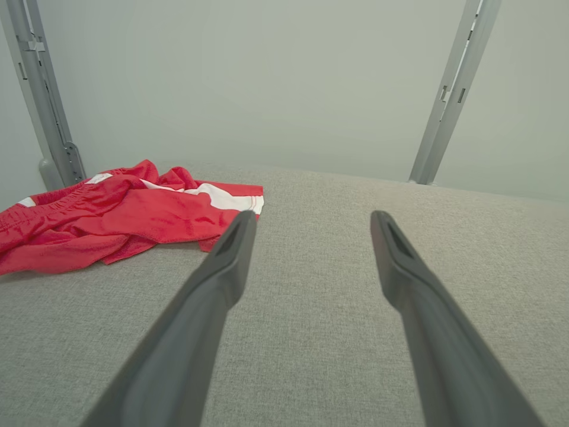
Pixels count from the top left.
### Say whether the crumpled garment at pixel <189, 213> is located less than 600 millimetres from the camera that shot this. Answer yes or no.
Yes

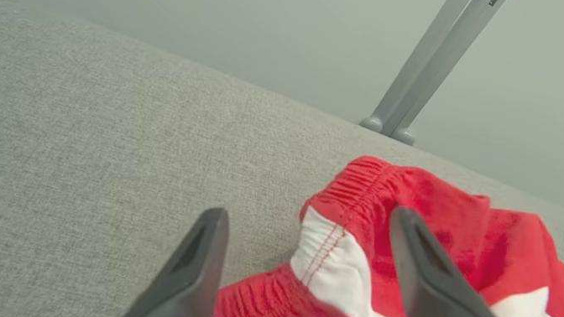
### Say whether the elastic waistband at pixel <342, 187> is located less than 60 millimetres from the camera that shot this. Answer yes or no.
No

